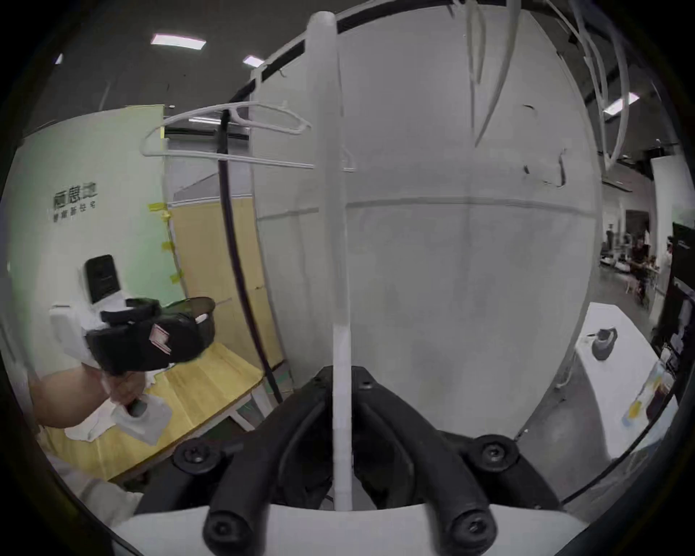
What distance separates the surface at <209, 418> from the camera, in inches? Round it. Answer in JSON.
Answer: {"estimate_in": 15}
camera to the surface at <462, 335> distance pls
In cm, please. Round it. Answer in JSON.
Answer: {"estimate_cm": 46}
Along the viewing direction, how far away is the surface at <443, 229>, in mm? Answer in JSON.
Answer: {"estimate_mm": 422}
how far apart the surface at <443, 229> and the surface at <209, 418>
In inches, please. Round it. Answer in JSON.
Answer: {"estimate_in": 30}
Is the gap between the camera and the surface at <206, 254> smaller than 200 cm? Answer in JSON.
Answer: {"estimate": true}
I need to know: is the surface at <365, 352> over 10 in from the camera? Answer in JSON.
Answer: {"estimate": true}
